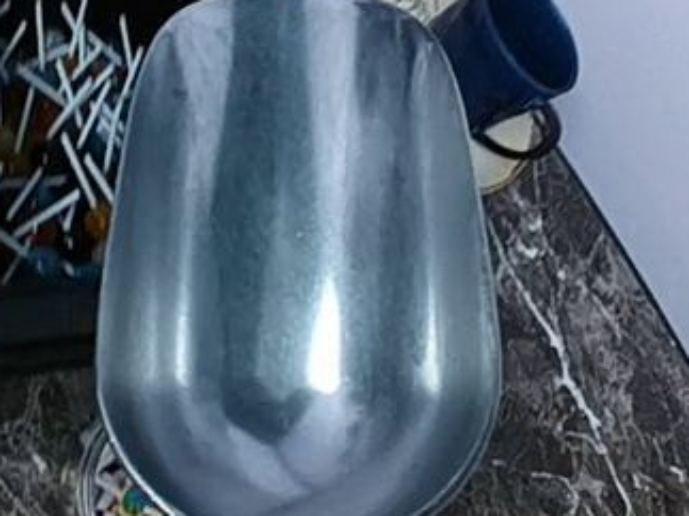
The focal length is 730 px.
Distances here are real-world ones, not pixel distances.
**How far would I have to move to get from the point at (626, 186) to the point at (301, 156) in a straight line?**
It comes to 53.8 centimetres.

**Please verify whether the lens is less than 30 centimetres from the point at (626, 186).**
No.

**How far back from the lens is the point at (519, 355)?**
Estimated at 49.3 centimetres.

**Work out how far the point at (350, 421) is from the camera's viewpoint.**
The depth is 10.4 centimetres.

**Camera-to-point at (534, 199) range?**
The depth is 54.9 centimetres.

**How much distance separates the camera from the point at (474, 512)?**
About 43.4 centimetres from the camera.

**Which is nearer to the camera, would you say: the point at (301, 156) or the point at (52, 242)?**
It's the point at (301, 156).

